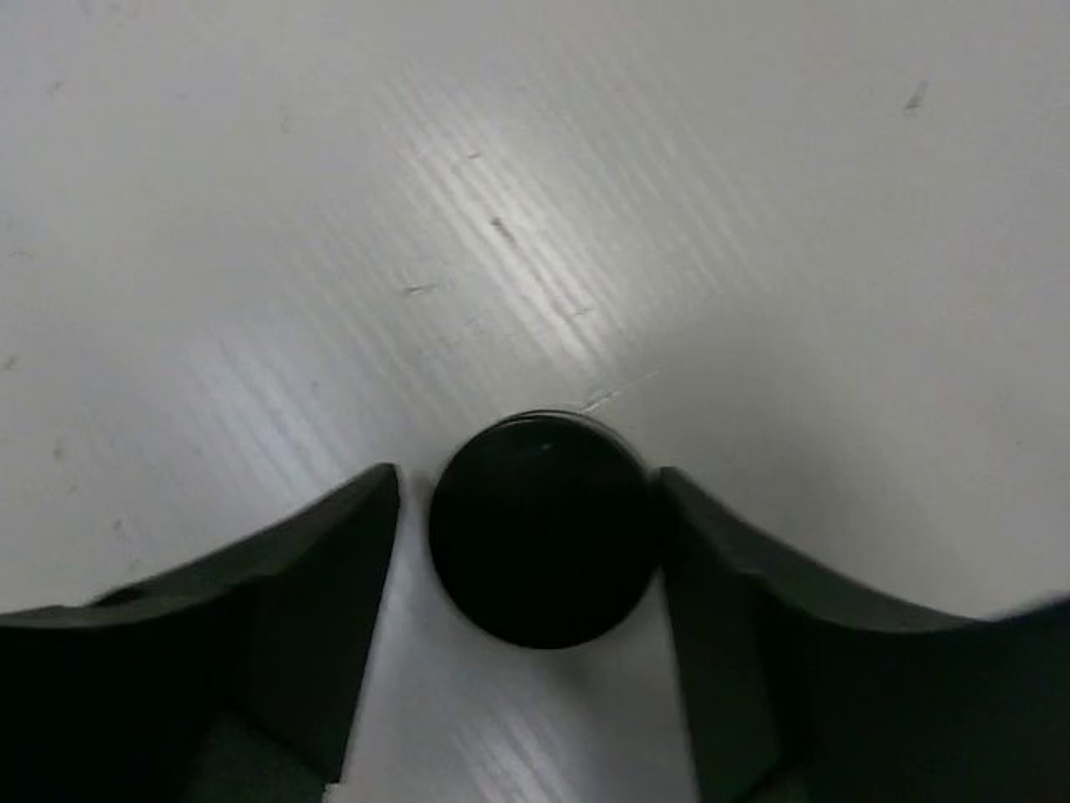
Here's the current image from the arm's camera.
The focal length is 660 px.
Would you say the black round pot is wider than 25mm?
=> yes
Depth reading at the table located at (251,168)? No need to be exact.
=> about 161mm
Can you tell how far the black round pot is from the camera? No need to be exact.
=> about 145mm
